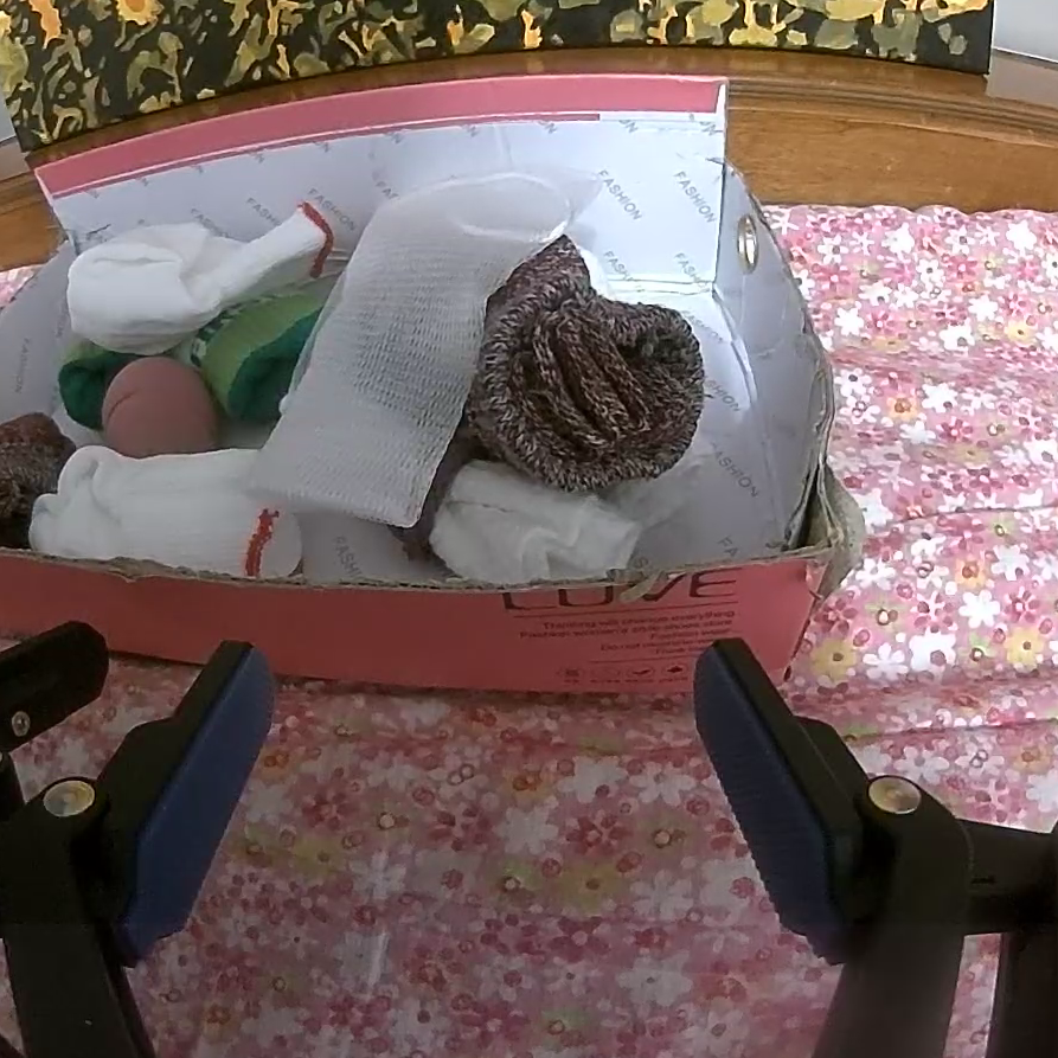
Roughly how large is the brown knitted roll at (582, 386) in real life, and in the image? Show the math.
True span ≈ 4.3 cm
Endpoints: (540, 483), (620, 301)
Span in the image = √((620 − 540)² + (483 − 301)²) = 199 px
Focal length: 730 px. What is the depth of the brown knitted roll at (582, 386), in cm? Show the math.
Depth = focal length × true span / span in the image = 730 × 4.3 / 199 = 15.8 cm
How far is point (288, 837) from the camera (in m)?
0.146
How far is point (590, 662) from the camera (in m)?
0.148
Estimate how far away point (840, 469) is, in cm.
19.6
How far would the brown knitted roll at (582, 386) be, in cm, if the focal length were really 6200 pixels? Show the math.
Depth = focal length × true span / span in the image = 6200 × 4.3 / 199 = 134.0 cm
